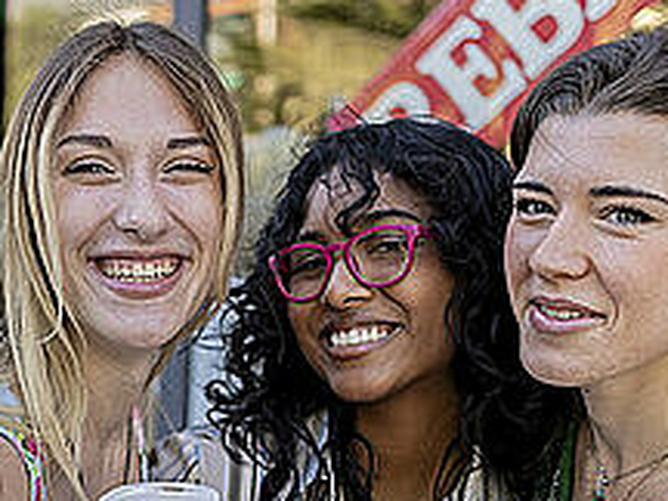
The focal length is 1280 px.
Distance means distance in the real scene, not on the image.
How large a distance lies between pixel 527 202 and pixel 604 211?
128 millimetres

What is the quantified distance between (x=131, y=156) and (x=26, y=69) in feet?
10.4

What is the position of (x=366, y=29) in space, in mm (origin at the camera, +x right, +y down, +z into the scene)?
(95, -733, 4447)

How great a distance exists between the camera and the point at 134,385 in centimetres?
238

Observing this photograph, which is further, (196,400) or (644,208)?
(196,400)

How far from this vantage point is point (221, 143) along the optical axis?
2.35 m

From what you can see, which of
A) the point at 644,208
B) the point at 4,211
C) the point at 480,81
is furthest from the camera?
the point at 480,81

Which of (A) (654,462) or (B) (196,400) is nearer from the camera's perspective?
(A) (654,462)

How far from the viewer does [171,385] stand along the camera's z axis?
4.68 m

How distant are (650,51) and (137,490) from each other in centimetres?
90

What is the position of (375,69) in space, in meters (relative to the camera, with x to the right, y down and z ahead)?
(0.13, -0.60, 4.43)

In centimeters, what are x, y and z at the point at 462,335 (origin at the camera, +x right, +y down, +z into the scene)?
(20, 14, 213)

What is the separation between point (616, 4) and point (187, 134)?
6.86 ft

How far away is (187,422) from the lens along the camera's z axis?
471 cm

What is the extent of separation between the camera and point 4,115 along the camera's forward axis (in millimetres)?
5344

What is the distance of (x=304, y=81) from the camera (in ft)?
14.9

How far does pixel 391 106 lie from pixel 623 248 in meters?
2.68

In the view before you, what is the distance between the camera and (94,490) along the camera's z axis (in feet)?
7.32

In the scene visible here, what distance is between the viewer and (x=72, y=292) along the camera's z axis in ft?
7.29

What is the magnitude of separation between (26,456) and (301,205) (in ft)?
2.19

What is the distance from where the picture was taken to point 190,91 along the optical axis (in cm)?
231

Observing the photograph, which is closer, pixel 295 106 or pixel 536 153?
pixel 536 153

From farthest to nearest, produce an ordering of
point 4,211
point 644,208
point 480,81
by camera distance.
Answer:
point 480,81, point 4,211, point 644,208
